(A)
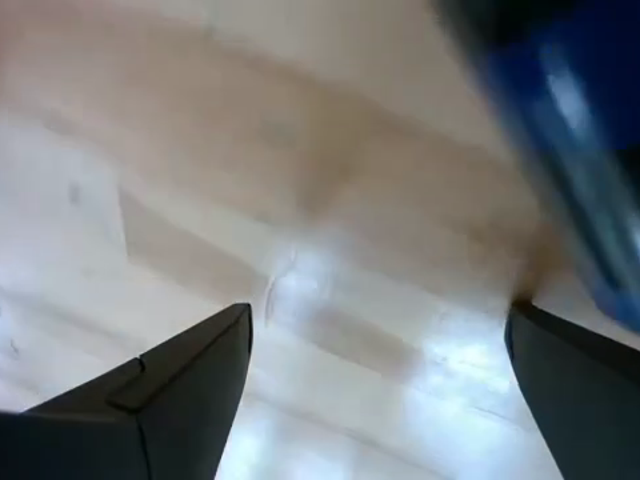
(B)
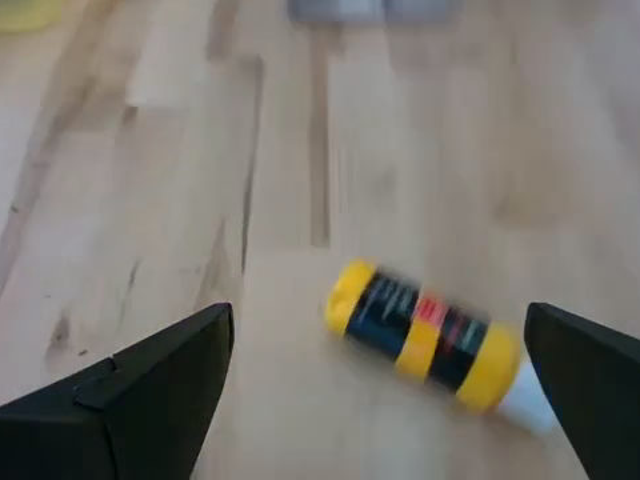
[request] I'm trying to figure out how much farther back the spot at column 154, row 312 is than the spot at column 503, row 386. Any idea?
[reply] 5.0 cm
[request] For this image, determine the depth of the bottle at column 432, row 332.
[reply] 16.9 cm
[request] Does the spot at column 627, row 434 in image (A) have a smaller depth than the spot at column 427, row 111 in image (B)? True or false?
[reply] true
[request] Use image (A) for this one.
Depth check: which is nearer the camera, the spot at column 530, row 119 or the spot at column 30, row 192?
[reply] the spot at column 530, row 119
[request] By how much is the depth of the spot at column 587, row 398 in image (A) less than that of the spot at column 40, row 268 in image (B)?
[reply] 15.3 cm
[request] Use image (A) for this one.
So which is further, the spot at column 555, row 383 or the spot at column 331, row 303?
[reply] the spot at column 331, row 303
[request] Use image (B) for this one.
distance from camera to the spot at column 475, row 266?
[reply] 22.1 cm
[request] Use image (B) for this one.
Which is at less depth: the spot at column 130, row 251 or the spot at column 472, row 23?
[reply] the spot at column 130, row 251
